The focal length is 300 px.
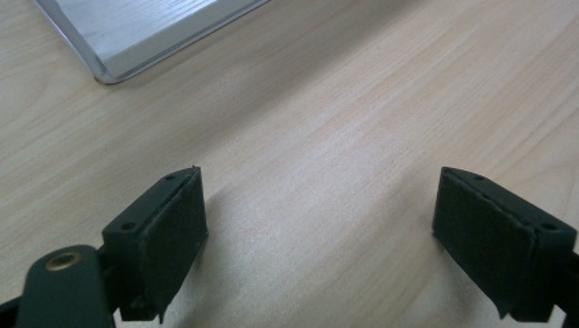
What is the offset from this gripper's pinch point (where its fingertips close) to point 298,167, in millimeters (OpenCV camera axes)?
(-6, -6, 3)

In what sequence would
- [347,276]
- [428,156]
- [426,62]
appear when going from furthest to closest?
[426,62], [428,156], [347,276]

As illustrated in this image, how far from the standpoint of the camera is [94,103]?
12.9 cm

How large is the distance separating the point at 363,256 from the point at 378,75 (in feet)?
0.27

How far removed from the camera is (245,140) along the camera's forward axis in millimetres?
121

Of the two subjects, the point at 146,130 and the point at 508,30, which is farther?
the point at 508,30

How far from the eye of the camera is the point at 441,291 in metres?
0.10

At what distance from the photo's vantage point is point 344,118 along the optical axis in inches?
4.98

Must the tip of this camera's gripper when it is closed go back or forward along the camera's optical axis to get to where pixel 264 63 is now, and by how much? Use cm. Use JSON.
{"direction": "forward", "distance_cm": 2.6}

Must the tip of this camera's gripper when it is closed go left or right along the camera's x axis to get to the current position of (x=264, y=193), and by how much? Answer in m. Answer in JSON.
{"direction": "left", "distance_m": 0.019}

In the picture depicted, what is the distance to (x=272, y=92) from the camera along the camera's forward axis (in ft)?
0.43

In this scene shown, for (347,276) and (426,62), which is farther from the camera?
(426,62)

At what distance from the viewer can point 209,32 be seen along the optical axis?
146 mm

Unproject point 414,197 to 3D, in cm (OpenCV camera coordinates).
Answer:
(4.7, 1.2, 11.1)

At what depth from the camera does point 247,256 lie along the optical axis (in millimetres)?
101

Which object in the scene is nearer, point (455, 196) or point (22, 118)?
point (455, 196)

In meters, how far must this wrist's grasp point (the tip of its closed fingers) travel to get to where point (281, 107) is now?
0.04

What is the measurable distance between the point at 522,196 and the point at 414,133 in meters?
0.05

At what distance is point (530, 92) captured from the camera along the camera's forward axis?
0.436 ft

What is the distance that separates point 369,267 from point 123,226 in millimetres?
76

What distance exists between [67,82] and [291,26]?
109 mm

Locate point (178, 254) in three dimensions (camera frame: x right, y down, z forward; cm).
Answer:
(-2.8, 2.2, 7.3)

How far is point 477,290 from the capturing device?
0.09 m

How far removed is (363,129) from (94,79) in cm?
12.3

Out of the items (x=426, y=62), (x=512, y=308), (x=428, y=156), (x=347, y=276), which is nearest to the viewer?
(x=512, y=308)

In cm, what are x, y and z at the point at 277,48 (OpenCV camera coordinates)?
(-0.6, -5.6, 14.4)

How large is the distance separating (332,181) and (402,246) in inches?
1.32
